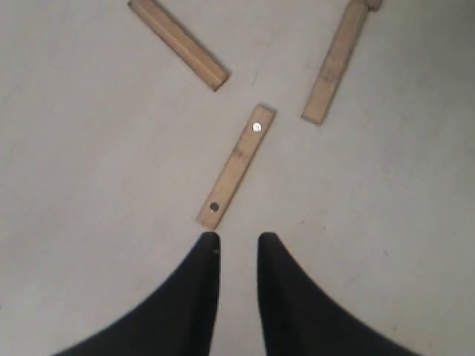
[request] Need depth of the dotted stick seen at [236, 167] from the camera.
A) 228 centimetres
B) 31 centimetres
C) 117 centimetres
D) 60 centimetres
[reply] B
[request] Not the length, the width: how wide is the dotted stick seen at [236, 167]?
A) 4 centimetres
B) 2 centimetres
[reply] B
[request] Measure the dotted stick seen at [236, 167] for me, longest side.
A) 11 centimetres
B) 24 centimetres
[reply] A
